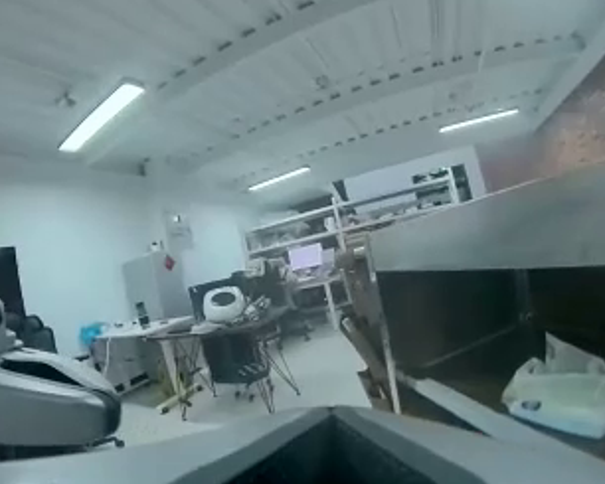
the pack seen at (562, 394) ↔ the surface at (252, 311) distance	1.9 m
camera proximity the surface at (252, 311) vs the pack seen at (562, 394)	The pack seen at (562, 394)
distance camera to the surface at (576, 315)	0.5 m
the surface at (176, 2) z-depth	1.6 m
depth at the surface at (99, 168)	3.2 m
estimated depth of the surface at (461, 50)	2.4 m
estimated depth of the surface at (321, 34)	2.1 m
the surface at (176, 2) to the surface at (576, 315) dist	2.4 m
